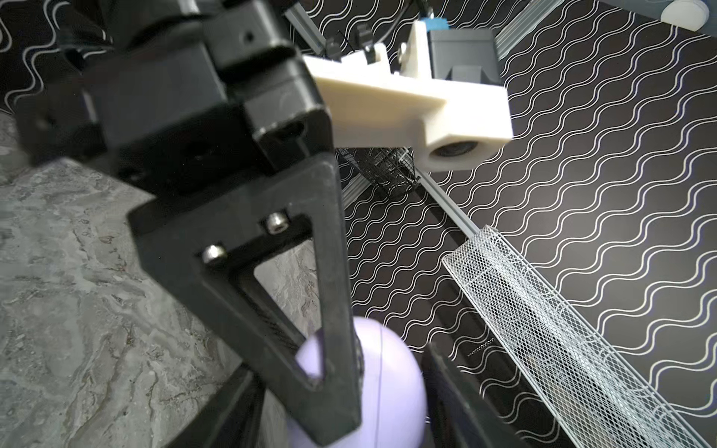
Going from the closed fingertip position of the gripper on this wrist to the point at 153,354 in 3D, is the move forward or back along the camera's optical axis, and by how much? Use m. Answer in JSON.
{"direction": "forward", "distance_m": 0.212}

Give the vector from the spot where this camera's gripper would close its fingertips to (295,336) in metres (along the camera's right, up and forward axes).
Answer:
(-0.020, 0.003, 0.012)

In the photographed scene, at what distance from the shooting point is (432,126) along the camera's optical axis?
0.313 feet

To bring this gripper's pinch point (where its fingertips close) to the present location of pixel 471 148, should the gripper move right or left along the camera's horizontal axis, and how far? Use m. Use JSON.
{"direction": "right", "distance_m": 0.053}

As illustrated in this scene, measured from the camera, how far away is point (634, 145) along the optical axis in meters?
0.489

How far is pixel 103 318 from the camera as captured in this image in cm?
29.2

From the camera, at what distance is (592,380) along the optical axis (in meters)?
0.343

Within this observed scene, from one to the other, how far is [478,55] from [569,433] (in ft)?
1.528

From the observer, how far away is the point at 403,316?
0.640m

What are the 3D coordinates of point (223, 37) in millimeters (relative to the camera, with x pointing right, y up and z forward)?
(-28, 39, 58)

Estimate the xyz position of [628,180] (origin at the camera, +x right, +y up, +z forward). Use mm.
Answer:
(542, 67, 480)

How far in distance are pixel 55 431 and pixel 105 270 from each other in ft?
0.542

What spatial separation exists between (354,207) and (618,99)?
657 mm

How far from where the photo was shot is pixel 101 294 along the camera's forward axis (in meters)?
0.306

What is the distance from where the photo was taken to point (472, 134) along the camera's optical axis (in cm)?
9.2

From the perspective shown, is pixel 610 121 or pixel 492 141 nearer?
pixel 492 141

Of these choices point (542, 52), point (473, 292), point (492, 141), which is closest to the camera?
point (492, 141)

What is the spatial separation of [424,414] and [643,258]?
609 mm

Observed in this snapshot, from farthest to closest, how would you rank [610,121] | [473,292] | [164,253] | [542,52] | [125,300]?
[542,52] → [610,121] → [473,292] → [125,300] → [164,253]

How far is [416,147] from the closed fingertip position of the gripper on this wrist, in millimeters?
86

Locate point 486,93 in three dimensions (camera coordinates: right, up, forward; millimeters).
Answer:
(53, 44, 95)

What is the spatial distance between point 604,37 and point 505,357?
70.1 cm

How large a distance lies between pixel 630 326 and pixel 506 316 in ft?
0.739

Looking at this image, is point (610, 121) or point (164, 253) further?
point (610, 121)

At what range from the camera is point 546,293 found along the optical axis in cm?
48.8

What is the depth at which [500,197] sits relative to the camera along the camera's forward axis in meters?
0.595

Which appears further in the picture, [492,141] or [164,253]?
[492,141]
